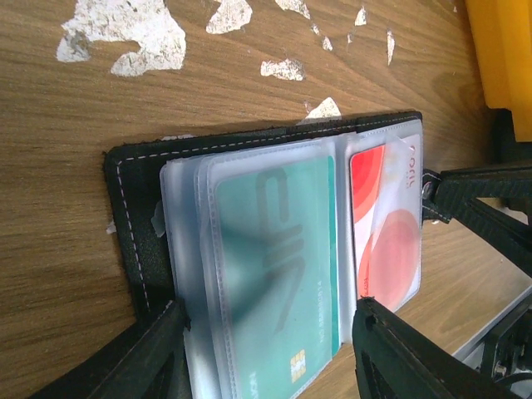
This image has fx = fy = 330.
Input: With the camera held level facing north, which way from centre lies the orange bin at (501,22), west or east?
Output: east
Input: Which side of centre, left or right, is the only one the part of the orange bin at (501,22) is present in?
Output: right
